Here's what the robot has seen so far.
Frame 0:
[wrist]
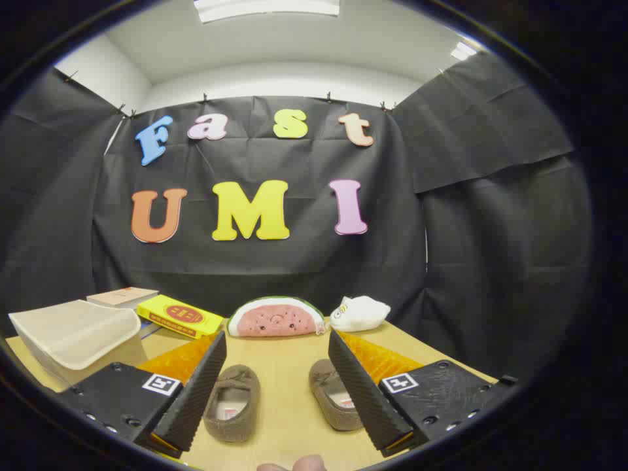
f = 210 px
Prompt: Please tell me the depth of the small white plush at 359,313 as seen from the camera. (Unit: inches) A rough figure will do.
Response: Approximately 24 inches.

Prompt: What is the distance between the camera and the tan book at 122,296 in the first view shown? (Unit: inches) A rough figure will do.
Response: 19 inches from the camera.

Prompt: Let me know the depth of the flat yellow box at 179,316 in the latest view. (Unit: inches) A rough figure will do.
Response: Close to 20 inches.

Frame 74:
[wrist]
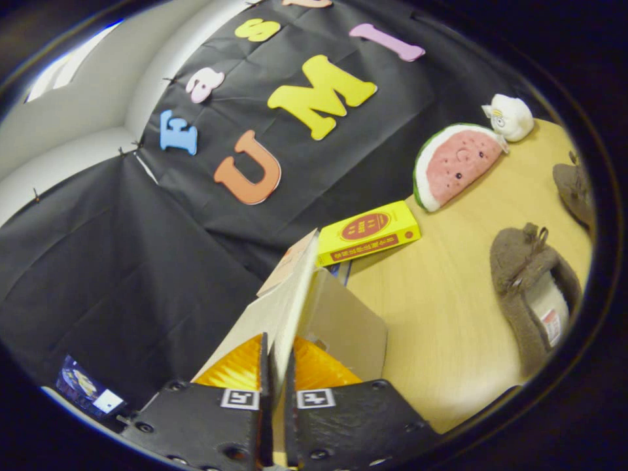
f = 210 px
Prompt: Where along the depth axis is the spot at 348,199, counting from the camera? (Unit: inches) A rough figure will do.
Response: Looks like 32 inches.

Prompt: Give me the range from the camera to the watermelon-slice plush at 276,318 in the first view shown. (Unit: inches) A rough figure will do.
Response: About 23 inches.

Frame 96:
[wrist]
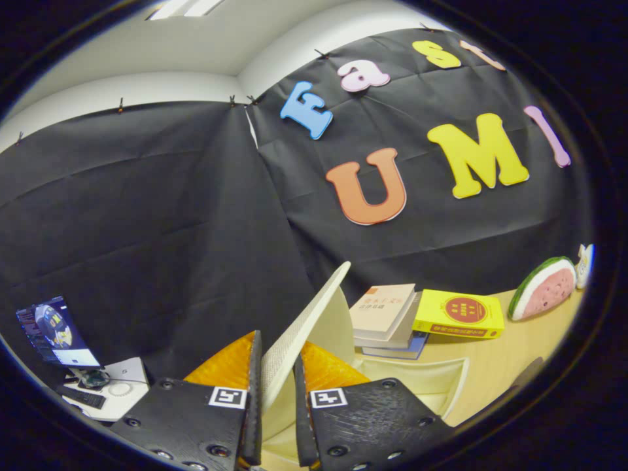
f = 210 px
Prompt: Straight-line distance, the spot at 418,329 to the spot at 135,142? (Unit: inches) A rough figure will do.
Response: Around 52 inches.

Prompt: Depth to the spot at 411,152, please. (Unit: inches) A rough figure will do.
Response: Estimated at 28 inches.

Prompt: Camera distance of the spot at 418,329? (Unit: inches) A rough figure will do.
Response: 17 inches, roughly.

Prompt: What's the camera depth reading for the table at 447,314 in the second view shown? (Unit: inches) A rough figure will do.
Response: Close to 9 inches.

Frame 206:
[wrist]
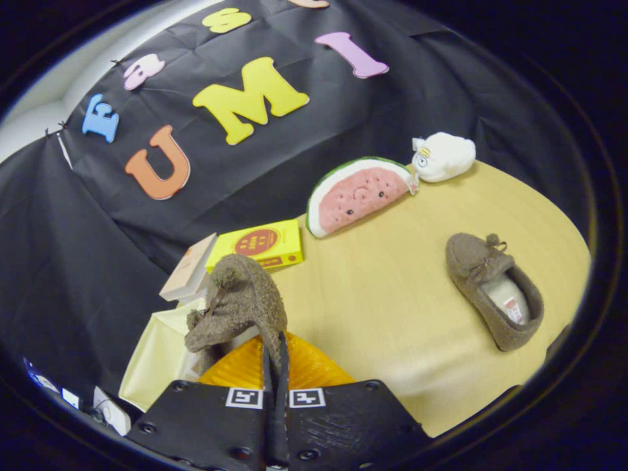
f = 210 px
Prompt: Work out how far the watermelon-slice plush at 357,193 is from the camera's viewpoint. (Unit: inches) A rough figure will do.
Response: Estimated at 20 inches.

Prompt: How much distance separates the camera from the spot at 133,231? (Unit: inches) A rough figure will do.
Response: Maybe 32 inches.

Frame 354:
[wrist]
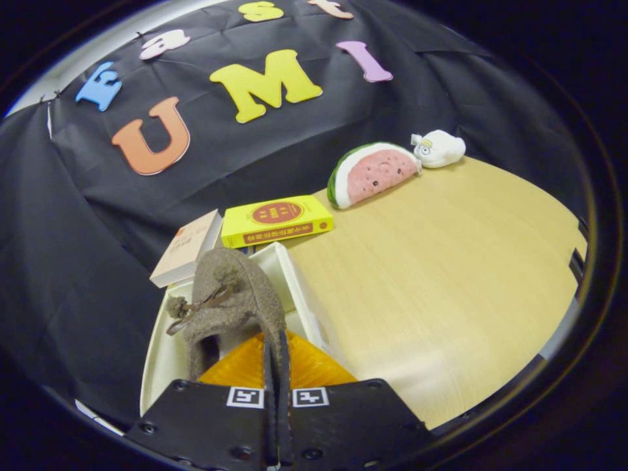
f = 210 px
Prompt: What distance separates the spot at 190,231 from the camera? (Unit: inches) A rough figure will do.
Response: The camera is 22 inches from the spot at 190,231.

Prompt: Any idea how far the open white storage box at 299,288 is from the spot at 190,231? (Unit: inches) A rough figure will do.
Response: Straight line: 21 inches.

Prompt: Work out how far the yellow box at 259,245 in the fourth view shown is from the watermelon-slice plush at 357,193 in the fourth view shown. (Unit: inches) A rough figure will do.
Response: Close to 12 inches.

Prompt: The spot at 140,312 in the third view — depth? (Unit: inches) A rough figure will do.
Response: 23 inches.

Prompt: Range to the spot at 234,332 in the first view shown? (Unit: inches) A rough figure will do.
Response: 21 inches from the camera.

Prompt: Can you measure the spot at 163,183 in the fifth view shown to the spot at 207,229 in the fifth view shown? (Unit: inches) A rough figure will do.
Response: My estimate is 15 inches.

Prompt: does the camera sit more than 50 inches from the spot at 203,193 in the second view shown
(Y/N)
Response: N

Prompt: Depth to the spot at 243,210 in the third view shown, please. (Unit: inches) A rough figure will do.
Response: Approximately 38 inches.

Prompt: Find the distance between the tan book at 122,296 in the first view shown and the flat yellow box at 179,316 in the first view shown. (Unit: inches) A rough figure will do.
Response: About 11 inches apart.

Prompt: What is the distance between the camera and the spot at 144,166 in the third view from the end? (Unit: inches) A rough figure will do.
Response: Roughly 25 inches.

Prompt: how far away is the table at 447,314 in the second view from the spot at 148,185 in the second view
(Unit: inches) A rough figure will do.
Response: 58 inches

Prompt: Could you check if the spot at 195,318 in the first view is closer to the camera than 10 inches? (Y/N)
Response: N

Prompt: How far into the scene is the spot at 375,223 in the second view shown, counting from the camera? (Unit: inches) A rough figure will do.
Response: It's roughly 20 inches from the lens.

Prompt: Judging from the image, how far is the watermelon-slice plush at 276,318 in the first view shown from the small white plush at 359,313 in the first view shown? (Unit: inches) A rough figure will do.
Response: Just about 10 inches.

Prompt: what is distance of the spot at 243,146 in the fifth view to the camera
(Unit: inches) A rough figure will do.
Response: Close to 27 inches.

